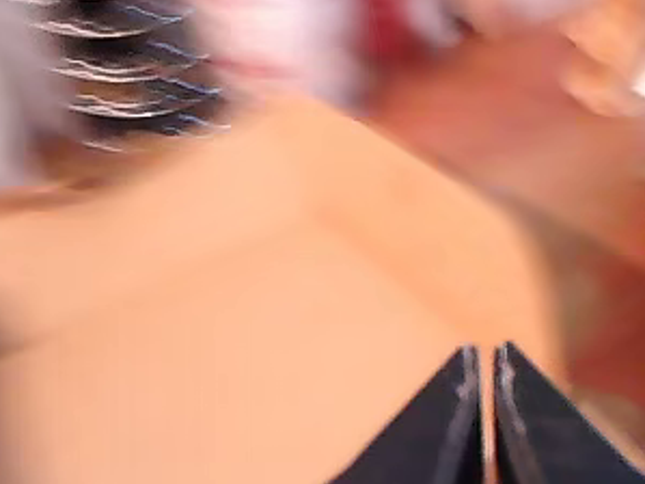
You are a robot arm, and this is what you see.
how far is it pixel 428,439 to pixel 201,68
[a] 12.8 cm
[b] 52.4 cm
[c] 25.9 cm

b

what depth is pixel 428,439 at
[a] 84.1 cm
[b] 41.7 cm
[c] 10.3 cm
[d] 20.7 cm

c

How far away does pixel 201,68 sit from the point where this was shot?
[a] 36.8 cm
[b] 60.4 cm

b

